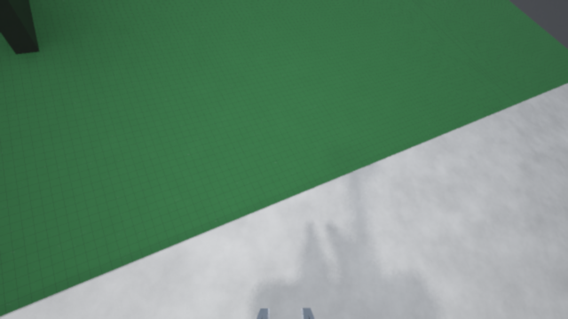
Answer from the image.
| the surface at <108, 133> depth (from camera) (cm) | 140.5 |
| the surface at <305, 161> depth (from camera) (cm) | 159.2 |
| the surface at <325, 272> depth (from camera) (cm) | 38.4 |
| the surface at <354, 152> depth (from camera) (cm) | 170.6 |
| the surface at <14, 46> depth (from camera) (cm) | 147.0 |
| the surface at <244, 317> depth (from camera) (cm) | 33.6 |
